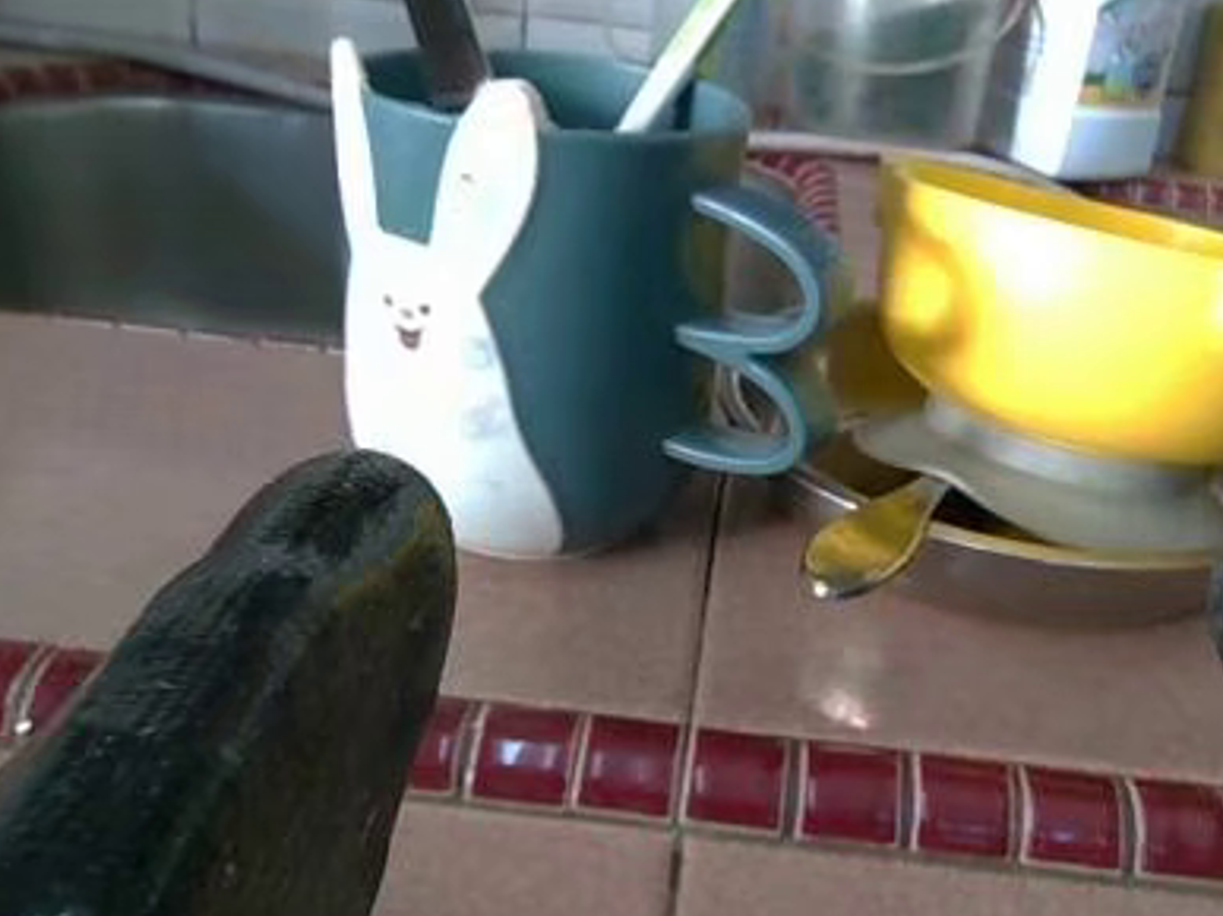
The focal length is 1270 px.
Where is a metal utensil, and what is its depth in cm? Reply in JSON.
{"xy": [450, 52], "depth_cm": 21.3}
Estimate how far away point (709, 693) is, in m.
0.243
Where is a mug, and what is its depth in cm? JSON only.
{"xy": [541, 336], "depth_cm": 23.6}
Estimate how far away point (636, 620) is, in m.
0.261
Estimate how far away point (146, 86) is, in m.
0.656
